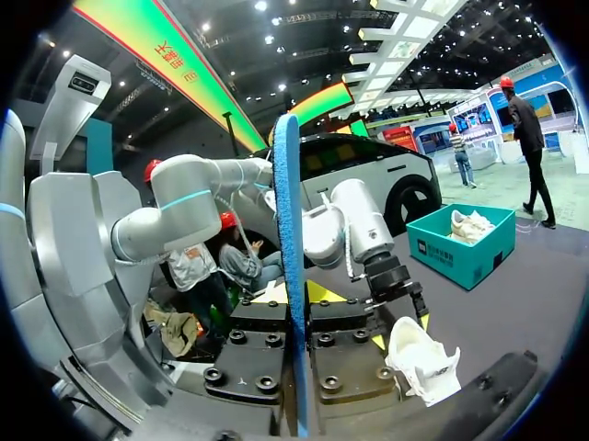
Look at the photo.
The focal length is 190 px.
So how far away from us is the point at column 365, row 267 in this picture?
That's 35.6 centimeters.
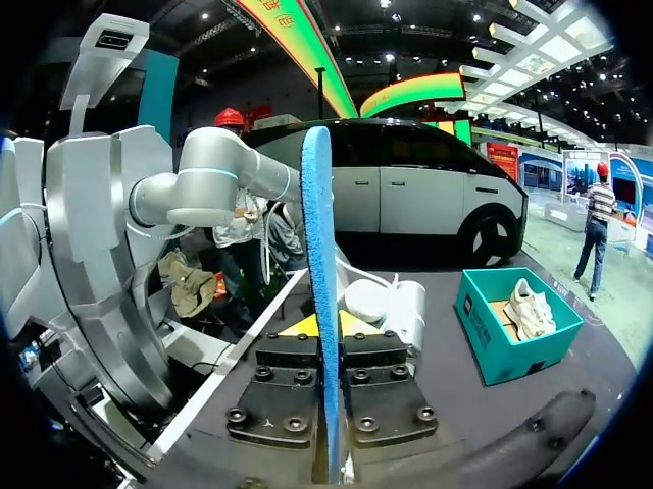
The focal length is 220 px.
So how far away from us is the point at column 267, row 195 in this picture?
That's 49.8 centimeters.
